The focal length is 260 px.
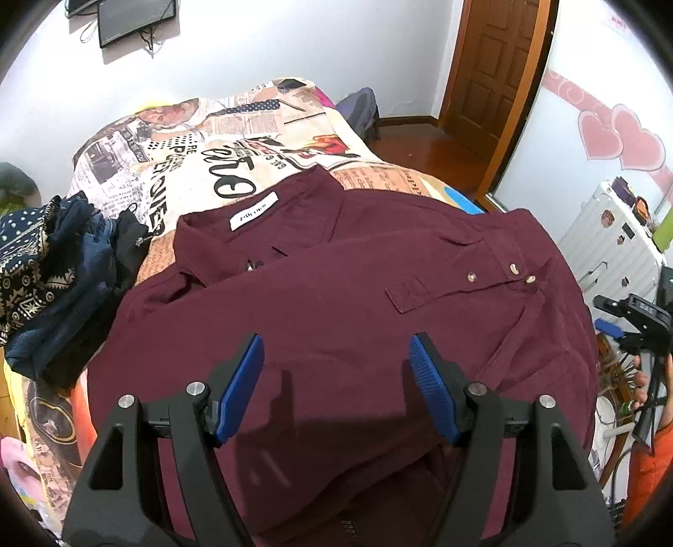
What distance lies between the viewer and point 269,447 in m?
0.126

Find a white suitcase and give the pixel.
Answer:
[609,248]

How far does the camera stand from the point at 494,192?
113.6 centimetres

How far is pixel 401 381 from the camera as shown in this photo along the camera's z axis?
0.142m

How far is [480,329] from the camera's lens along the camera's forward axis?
15.9 centimetres

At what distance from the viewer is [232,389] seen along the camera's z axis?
75 millimetres

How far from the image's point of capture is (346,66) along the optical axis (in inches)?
48.16

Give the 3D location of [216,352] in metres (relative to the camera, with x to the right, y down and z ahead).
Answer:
(-0.093, 0.062, 0.178)

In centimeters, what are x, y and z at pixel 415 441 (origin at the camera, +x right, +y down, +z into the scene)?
(4.5, 9.7, 12.0)

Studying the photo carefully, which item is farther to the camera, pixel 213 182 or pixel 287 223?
pixel 213 182

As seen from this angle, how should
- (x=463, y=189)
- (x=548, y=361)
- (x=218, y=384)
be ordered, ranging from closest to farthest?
(x=218, y=384)
(x=548, y=361)
(x=463, y=189)

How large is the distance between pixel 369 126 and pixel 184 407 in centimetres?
159.2

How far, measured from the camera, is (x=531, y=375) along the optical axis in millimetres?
134

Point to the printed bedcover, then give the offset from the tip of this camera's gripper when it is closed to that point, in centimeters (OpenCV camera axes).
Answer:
(236,134), offset (-23.6, -35.7, 38.2)

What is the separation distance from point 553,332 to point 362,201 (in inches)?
8.98

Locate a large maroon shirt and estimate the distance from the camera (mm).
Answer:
(319, 303), 188 mm

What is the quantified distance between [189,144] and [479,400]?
0.644 meters

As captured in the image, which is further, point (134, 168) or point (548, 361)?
point (134, 168)

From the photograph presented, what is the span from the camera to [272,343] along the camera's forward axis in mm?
175

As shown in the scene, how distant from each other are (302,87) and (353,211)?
62.5 centimetres
